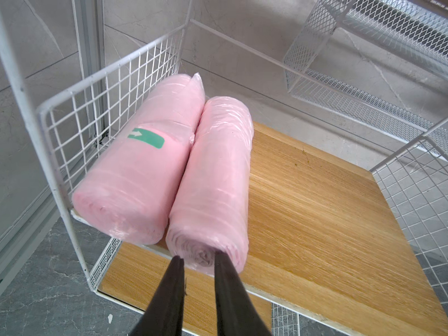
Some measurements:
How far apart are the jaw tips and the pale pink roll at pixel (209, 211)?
1.1 in
